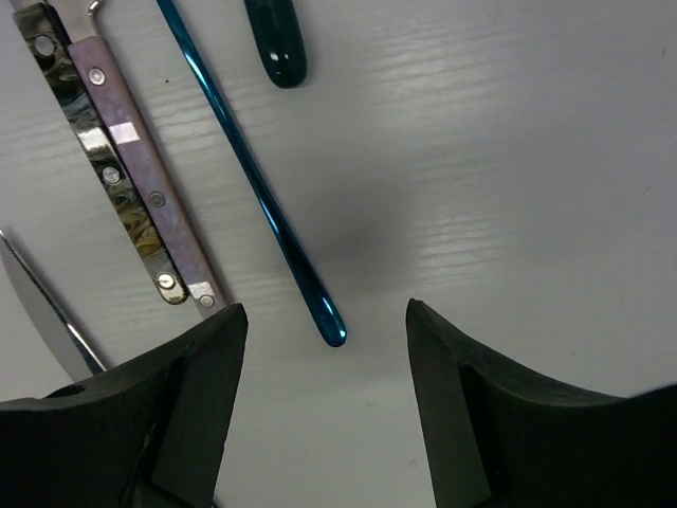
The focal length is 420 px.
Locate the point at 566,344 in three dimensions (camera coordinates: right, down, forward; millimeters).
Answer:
(107, 41, 196)

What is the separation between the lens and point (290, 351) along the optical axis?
0.195 m

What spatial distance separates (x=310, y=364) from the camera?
198mm

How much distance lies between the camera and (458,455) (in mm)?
87

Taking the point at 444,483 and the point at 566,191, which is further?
the point at 566,191

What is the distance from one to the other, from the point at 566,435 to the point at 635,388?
0.203 metres

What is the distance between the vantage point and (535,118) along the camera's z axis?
0.159 metres

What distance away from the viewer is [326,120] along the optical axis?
0.159m

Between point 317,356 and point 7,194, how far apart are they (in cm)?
14.6

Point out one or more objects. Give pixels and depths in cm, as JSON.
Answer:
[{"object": "pink-handled knife", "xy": [127, 175], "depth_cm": 16.0}, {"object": "blue spoon", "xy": [259, 180], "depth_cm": 16.4}, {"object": "table", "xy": [508, 159], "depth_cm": 16.4}, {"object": "silver blade", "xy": [42, 312], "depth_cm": 18.6}]

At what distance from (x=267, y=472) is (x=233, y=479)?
0.064 ft

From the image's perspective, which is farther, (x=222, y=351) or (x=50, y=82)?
(x=50, y=82)

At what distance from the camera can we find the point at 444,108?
0.157 metres

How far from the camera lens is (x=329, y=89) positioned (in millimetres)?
155

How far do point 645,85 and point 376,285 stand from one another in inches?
5.06

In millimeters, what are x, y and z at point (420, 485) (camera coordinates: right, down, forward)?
(44, 125, 228)

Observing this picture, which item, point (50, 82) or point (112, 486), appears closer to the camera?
point (112, 486)

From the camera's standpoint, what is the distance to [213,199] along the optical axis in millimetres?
169
